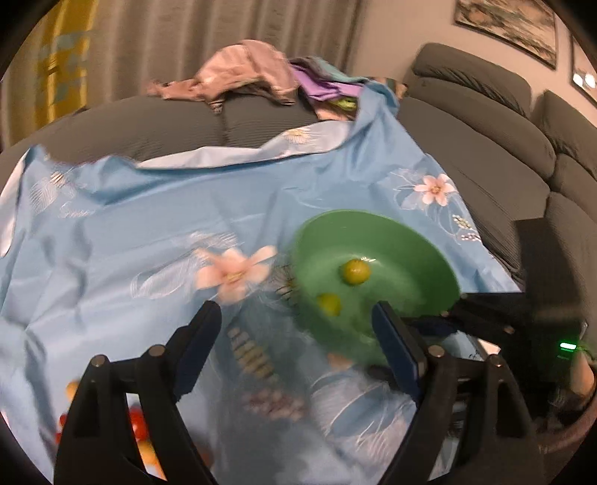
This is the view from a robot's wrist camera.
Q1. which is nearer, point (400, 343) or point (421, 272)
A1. Point (400, 343).

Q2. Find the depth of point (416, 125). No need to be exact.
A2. ~63 centimetres.

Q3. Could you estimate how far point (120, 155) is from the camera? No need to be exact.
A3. ~32 centimetres.

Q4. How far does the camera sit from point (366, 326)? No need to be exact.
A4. ~25 centimetres.

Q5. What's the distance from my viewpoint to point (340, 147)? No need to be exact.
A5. ~55 centimetres.

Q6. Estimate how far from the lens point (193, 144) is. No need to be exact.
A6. ~43 centimetres.

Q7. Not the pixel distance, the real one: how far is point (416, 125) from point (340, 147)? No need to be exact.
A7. ~33 centimetres.

